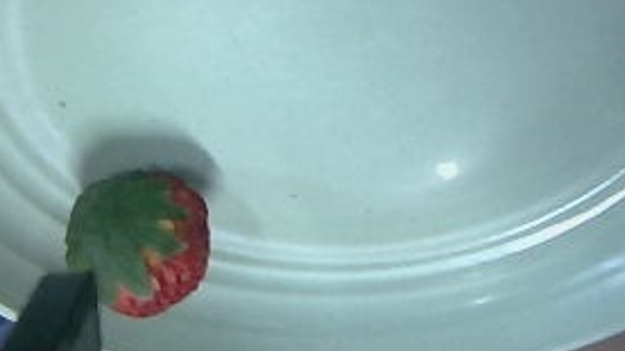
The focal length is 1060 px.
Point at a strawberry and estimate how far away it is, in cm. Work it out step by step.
Location: (141, 223)
Opposite edges: (138, 170), (138, 315)
Size in pixels = 315 − 170 = 145 px
True size ≈ 3.0 cm
Depth = focal length × true size ÷ size in pixels = 1060 × 3.0 ÷ 145 = 21.9 cm
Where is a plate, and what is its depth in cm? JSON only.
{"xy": [553, 19], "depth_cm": 20.8}
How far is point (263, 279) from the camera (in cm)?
25.7
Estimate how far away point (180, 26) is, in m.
0.20
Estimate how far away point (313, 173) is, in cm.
23.6
